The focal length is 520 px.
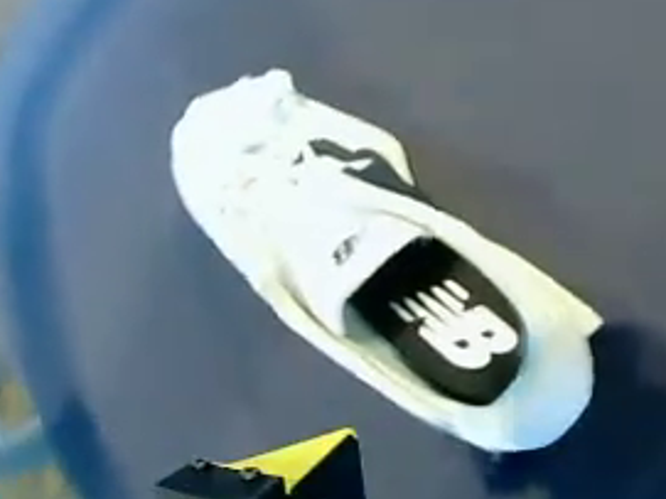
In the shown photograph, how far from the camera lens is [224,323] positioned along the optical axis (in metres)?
0.35

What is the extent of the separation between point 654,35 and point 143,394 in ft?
1.43

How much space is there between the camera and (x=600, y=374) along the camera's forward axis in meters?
0.24

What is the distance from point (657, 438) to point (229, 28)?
0.42m

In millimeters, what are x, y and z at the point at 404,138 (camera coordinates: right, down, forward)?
(42, -67, 310)

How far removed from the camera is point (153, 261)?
1.273 ft

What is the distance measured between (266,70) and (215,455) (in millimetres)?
270

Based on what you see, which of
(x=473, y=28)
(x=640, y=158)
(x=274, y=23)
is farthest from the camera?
(x=274, y=23)

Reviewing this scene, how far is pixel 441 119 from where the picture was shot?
30.2 centimetres

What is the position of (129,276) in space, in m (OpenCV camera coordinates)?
(-0.170, 0.020, 0.399)

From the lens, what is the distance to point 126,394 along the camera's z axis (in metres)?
0.38

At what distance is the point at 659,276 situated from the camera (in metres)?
0.23

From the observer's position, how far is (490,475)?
255mm

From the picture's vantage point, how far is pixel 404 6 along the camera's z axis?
0.33 metres

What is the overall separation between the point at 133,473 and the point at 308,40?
35.1 cm

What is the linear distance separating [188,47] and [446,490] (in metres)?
0.39

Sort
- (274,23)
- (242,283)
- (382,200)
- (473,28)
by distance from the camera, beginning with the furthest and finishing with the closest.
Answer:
(274,23), (242,283), (473,28), (382,200)

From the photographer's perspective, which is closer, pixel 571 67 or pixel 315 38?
pixel 571 67

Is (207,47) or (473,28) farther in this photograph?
(207,47)

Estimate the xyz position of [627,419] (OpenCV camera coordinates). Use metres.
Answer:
(0.147, 0.091, 0.227)

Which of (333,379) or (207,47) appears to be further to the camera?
(207,47)

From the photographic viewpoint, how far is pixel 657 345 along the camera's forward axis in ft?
0.74

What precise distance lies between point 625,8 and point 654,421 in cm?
25.3
